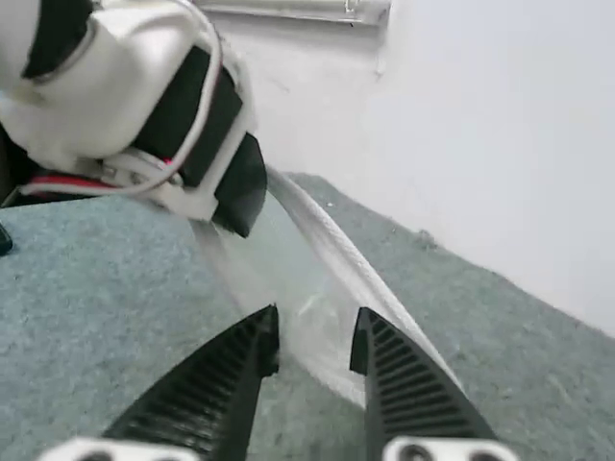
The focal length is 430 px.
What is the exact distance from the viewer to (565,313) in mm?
422

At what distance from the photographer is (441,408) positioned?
0.087m

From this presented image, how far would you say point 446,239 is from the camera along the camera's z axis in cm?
53.5

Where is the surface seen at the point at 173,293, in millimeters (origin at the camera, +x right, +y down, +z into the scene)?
(-120, 52, 364)

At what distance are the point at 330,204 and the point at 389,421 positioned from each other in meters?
0.508

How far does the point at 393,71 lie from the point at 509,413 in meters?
0.418

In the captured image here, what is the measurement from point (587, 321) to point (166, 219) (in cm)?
44.8

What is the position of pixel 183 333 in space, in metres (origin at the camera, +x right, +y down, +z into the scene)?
(-0.100, 0.077, 0.324)

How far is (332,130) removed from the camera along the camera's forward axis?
0.660 metres

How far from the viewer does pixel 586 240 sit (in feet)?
1.386

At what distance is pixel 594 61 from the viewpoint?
1.270ft

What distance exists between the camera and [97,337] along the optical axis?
0.309m

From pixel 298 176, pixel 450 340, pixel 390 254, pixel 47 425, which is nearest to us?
pixel 47 425

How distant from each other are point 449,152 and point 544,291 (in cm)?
18.7

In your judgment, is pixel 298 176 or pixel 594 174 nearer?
pixel 594 174

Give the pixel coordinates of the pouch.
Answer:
(317, 260)

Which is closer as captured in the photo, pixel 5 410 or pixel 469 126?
pixel 5 410

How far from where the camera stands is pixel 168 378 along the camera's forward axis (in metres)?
0.093
